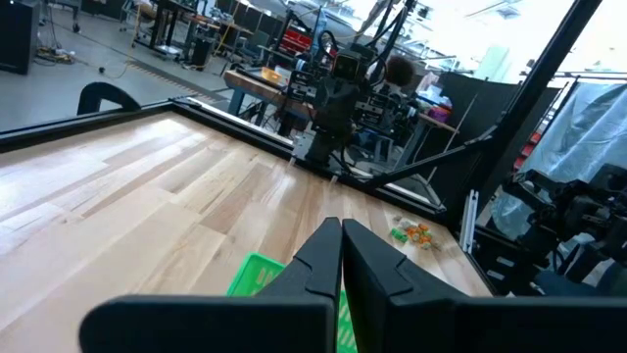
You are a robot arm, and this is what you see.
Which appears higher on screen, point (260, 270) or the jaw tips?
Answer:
The jaw tips.
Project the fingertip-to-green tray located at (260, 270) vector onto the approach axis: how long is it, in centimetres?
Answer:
14.5cm.
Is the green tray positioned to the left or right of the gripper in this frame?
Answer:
Left.
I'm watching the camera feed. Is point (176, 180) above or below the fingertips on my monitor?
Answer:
Above.
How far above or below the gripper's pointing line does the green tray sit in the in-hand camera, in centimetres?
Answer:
Down by 12.0cm.
